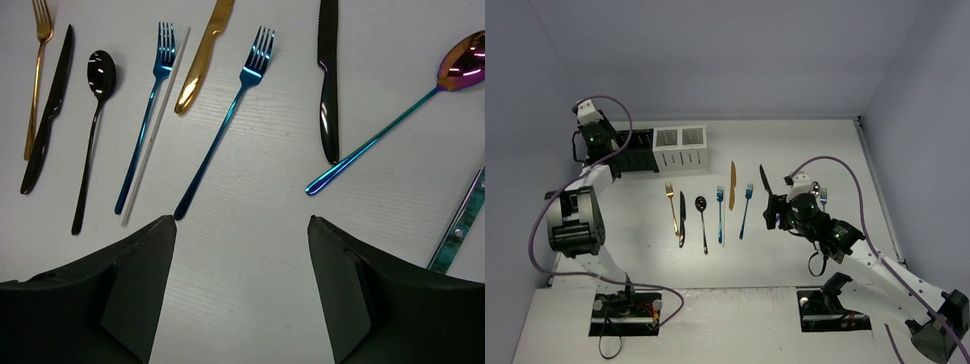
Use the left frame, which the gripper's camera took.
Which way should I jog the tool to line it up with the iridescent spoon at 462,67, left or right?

Right.

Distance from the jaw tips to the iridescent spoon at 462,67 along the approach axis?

15.6 cm along the approach axis.

